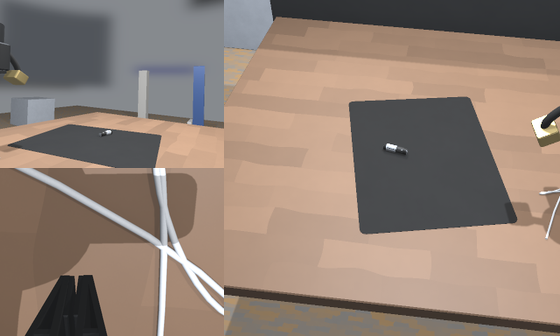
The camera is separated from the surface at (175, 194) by 6.9 inches.
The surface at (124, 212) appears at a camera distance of 7.0 inches.
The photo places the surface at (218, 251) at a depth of 7.4 inches.
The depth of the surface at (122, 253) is 7.5 inches.
